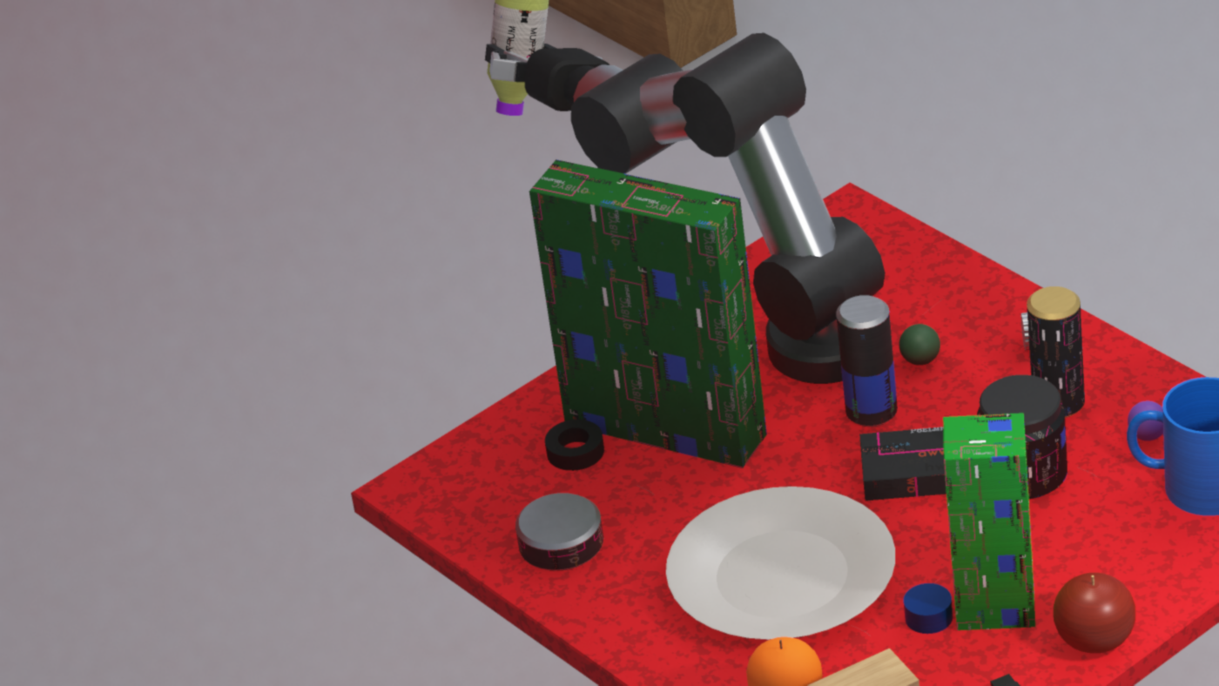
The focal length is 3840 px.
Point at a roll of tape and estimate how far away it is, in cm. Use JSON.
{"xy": [578, 453], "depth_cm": 389.2}
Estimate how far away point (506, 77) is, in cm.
410.1
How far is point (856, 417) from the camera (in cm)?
389.7
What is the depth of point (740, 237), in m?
3.75
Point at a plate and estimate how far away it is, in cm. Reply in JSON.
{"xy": [780, 562], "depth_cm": 374.8}
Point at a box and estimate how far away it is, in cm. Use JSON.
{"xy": [650, 311], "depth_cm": 379.9}
